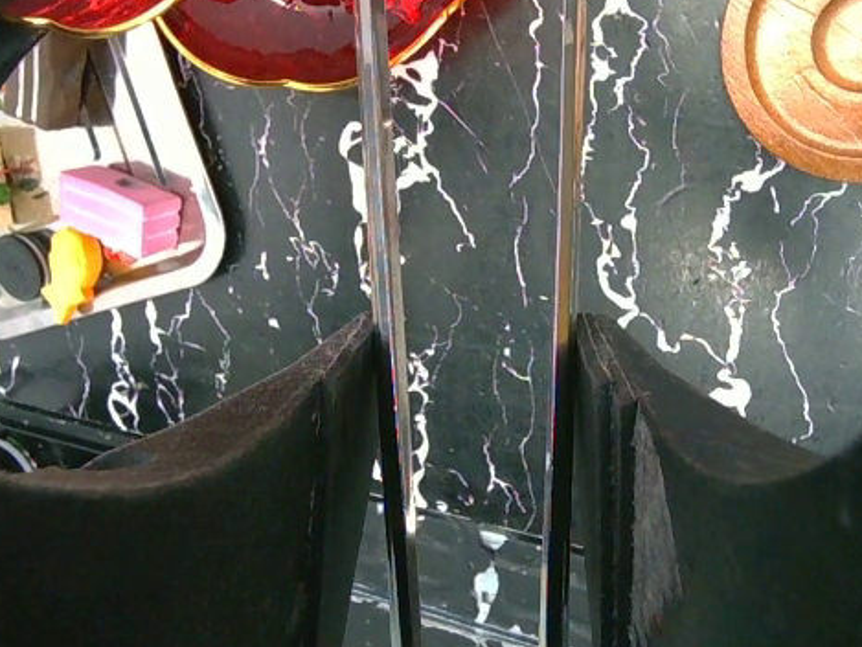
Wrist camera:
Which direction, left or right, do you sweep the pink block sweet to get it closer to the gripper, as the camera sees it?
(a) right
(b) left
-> (a) right
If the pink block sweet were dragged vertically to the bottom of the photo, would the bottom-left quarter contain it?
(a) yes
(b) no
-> (a) yes
